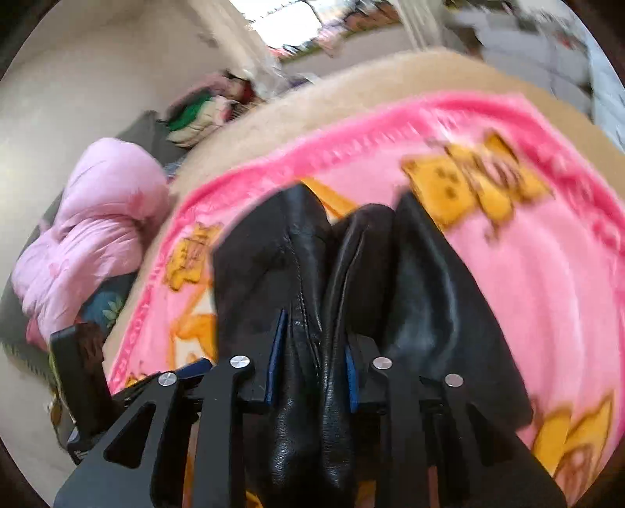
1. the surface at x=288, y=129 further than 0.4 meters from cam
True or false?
True
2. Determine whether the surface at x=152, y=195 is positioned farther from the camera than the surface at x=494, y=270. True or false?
True
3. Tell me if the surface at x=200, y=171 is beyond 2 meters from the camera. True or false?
False
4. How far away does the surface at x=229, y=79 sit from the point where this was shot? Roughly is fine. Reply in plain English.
Seen from the camera, the surface at x=229, y=79 lies at a depth of 1.72 meters.
